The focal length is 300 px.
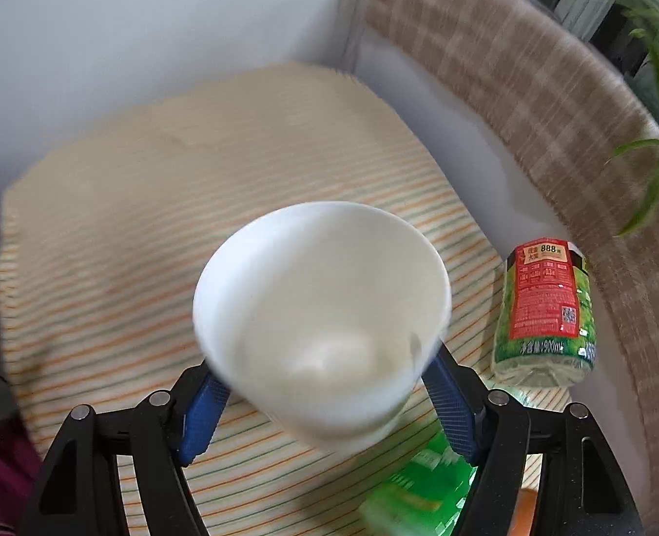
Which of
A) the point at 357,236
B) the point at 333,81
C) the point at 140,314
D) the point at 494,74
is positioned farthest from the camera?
the point at 333,81

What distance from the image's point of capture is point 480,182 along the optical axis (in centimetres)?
28.0

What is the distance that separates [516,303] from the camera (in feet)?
0.590

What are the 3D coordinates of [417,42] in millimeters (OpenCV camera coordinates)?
(100, -252, 257)

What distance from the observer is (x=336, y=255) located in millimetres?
118

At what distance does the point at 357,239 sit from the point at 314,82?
28.4cm

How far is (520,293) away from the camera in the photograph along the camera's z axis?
7.11 inches

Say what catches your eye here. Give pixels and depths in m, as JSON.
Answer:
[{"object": "white plastic cup", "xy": [321, 315], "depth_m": 0.128}, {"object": "red label", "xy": [548, 310], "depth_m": 0.154}]

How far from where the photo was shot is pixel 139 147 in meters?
0.220

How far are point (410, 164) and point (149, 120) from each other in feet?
0.875

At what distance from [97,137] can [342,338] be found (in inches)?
11.98

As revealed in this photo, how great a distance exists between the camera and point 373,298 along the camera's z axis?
122mm

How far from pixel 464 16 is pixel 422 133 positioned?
0.156 meters

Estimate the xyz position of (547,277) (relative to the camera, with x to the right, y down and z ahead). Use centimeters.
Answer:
(15.0, 0.8, 16.7)

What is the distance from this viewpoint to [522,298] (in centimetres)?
17.6

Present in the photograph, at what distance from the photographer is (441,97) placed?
275mm

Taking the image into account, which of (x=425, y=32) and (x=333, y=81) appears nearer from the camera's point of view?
(x=425, y=32)

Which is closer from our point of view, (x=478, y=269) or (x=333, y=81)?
(x=478, y=269)
